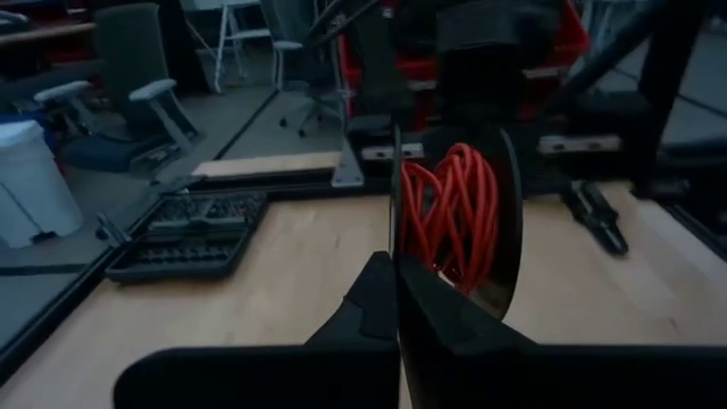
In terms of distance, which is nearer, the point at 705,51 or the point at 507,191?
the point at 507,191

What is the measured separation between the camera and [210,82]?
4452mm

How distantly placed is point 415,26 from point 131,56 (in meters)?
1.994

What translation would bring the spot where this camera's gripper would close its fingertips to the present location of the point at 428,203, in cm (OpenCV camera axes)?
(1.2, -2.0, 1.7)

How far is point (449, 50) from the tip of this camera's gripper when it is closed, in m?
0.157

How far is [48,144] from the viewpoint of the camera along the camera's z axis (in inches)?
82.18

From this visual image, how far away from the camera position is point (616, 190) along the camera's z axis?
0.517 meters

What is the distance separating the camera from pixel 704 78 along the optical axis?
3.164 metres

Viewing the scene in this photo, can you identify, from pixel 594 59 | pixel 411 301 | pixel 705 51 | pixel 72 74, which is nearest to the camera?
pixel 411 301

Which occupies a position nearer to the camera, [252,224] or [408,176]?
[408,176]

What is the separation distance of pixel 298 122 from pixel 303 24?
2.652 feet

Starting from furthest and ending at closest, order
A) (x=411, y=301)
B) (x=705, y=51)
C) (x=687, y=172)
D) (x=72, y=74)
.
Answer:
(x=705, y=51)
(x=72, y=74)
(x=687, y=172)
(x=411, y=301)

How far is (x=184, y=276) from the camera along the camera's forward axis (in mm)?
446

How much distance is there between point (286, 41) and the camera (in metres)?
2.977

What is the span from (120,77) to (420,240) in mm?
2238

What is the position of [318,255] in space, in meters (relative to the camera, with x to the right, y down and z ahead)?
(-0.060, 0.060, 0.468)

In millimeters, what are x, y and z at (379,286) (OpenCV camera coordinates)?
(3, 17, 81)

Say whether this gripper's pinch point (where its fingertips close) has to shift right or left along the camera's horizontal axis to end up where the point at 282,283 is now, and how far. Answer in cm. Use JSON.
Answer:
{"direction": "left", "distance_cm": 10.8}

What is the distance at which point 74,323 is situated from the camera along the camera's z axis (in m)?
0.410

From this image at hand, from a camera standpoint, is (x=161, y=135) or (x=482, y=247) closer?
(x=482, y=247)

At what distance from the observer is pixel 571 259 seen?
1.347 ft

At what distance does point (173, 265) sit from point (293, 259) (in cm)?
15.2

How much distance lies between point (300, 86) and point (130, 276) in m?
2.822

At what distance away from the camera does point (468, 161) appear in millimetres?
126

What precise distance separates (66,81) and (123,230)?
3004 millimetres

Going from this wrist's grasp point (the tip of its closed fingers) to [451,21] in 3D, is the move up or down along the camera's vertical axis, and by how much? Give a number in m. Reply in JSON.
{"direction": "up", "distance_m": 0.130}

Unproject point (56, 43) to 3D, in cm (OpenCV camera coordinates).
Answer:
(-262.3, -138.8, 308.2)
